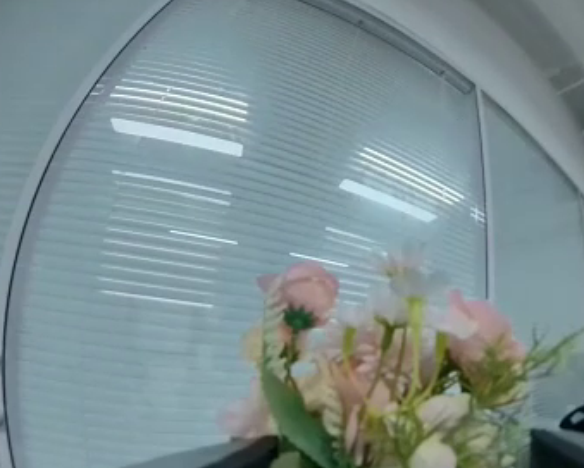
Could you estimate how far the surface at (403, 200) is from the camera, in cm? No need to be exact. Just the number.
66
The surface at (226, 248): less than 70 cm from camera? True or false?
True.
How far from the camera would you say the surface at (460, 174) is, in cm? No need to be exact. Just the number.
75
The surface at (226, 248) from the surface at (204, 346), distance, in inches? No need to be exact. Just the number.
7
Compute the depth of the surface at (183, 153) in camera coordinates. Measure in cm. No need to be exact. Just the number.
57
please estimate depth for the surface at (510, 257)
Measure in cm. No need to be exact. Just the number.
70
